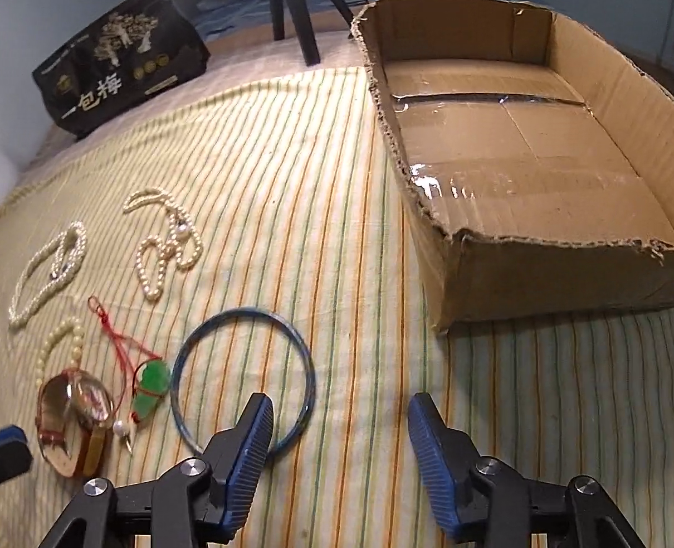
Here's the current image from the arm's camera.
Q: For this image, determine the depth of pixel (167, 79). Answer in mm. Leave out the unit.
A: 348
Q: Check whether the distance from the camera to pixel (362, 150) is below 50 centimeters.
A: Yep.
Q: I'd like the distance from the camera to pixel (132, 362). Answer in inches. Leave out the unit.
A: 6.0
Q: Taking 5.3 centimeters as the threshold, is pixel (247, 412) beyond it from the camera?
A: Yep.
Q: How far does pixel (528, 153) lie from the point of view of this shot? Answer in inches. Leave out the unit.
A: 6.6
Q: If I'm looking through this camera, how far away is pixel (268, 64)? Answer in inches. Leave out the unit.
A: 12.5
